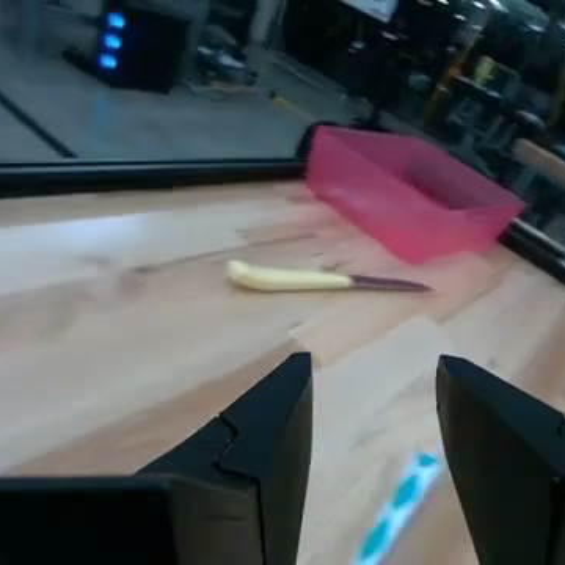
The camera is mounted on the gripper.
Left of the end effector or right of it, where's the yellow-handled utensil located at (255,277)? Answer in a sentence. In this image, the yellow-handled utensil located at (255,277) sits on the gripper's left.
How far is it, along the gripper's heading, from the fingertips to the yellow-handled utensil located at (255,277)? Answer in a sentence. The along-axis distance from the fingertips to the yellow-handled utensil located at (255,277) works out to 25.0 cm.
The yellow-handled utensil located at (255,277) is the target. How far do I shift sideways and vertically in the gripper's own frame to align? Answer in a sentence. Aligning the claw with the yellow-handled utensil located at (255,277) in the gripper's own frame takes 6.4 cm left and 6.2 cm down.
